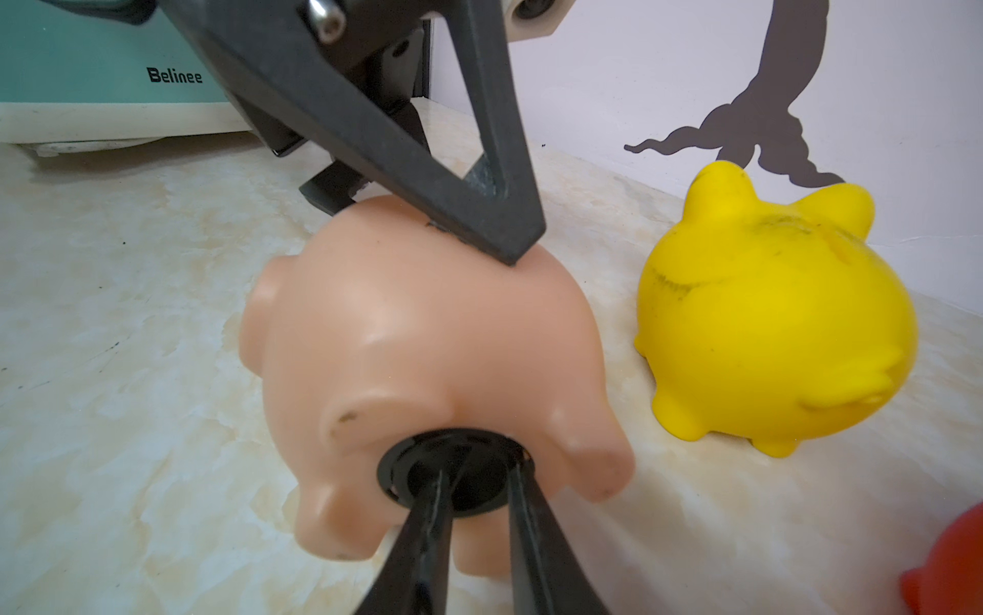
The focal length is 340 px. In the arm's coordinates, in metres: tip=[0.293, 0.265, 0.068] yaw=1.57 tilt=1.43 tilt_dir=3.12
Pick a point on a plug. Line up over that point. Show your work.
Plug: at (393, 468)
Spot straight below the gripper: (481, 492)
Error right in the picture ≈ -0.024 m
Error up in the picture ≈ -0.003 m
Picture right, in the arm's axes = (cos(yaw), sin(yaw)) = (cos(1.57), sin(1.57)) = (0.001, 1.000)
Picture up, in the arm's axes = (-sin(yaw), cos(yaw)) = (-1.000, 0.001)
Move = error right × picture right + error up × picture up = -0.024 × (0.001, 1.000) + (-0.003) × (-1.000, 0.001) = (0.003, -0.024) m
Goal = tip + move = (0.293, 0.265) + (0.003, -0.024) = (0.296, 0.241) m
Length of the move = √(0.003² + (-0.024)²) = 0.024 m
Already lined up (within 0.02 m)? 0.024 ≥ 0.02, so no
